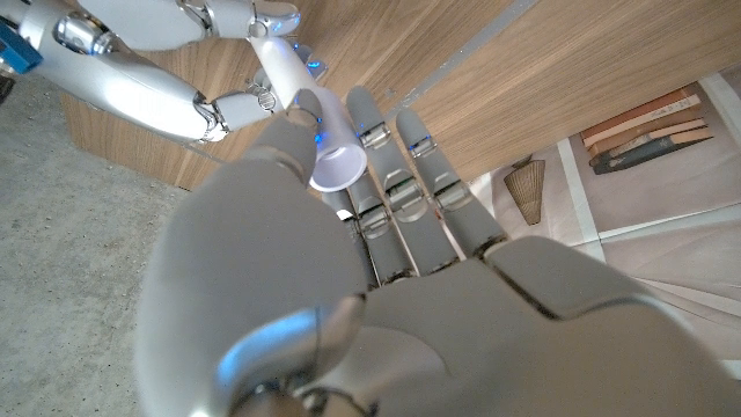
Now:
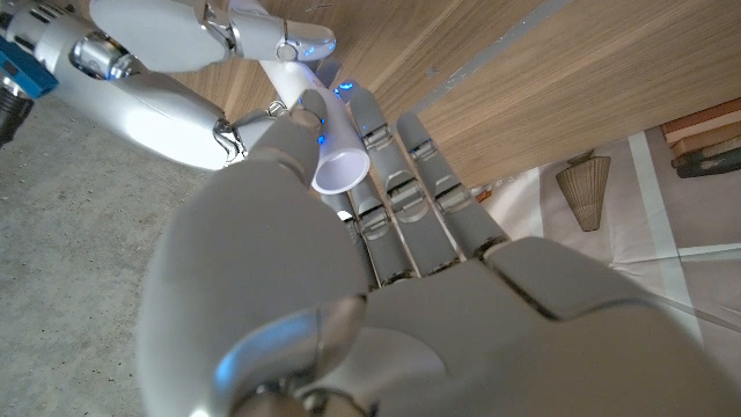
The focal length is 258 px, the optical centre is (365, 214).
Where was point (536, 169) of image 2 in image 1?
[488, 174]
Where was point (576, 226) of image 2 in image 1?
[522, 221]
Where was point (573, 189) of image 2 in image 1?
[518, 189]
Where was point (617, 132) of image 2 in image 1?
[548, 139]
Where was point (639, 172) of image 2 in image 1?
[567, 171]
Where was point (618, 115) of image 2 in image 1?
[547, 125]
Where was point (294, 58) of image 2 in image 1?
moved
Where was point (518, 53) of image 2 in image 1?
[460, 76]
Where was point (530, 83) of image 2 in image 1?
[473, 100]
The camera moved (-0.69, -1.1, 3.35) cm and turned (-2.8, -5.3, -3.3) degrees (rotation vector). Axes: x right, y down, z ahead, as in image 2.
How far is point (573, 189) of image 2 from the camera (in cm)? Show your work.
In image 1: (518, 189)
Lens distortion: small
Corrected for the turn = (518, 189) rotated by (2.8, 5.3, 3.3) degrees = (555, 184)
Parallax in x = 555 - 573 = -18 px
Pixels from centre = 555 - 365 = 190 px
Depth = (focal length * move right - pixels from centre * move ahead) / parallax = (258 * (-0.69) - 190 * 3.35) / (-18) = (-178.02 - 636.5) / (-18) = -814.52 / (-18) = 45.3 cm
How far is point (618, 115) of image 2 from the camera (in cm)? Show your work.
In image 1: (547, 125)
Lens distortion: small, but non-square pixels can throw off triangulation
Depth by eye ≈ 38.0 cm
